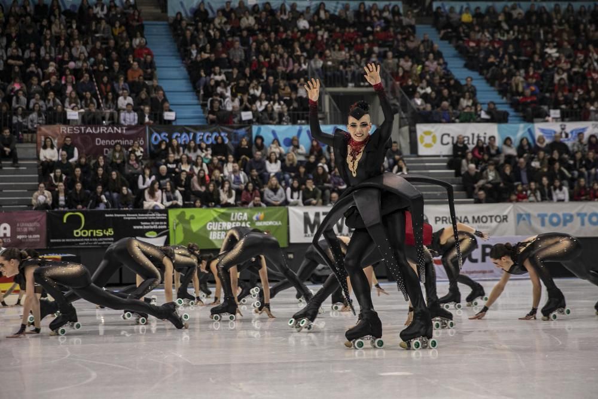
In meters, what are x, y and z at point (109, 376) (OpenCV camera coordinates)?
(-1.40, 1.30, 5.34)

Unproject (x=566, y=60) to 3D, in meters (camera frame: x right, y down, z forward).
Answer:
(9.73, -5.07, 26.44)

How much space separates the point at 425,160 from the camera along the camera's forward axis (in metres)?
21.8

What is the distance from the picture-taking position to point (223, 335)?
798cm

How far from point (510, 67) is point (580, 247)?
17.6 m

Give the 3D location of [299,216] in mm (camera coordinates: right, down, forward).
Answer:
(7, 434, 18188)

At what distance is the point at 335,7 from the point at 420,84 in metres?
5.84

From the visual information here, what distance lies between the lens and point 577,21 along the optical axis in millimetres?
28516

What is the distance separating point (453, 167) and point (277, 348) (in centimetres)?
1567

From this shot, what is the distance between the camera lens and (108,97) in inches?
792

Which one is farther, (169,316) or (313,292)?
(313,292)

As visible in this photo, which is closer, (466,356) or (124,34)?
(466,356)

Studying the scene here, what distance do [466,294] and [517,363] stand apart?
8530mm

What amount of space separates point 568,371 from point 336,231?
530 inches

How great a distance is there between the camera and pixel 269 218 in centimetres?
1803

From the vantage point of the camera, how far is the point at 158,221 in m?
17.5

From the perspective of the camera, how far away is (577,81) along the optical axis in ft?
82.8

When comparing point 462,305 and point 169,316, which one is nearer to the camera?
point 169,316

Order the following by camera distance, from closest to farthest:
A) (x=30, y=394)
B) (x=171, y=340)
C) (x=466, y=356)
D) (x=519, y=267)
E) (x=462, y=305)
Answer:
(x=30, y=394) < (x=466, y=356) < (x=171, y=340) < (x=519, y=267) < (x=462, y=305)

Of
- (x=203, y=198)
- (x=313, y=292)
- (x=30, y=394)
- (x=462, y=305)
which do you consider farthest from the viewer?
(x=203, y=198)

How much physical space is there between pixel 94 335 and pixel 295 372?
3681 mm

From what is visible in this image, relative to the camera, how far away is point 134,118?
19.8m

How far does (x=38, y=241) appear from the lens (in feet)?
55.4
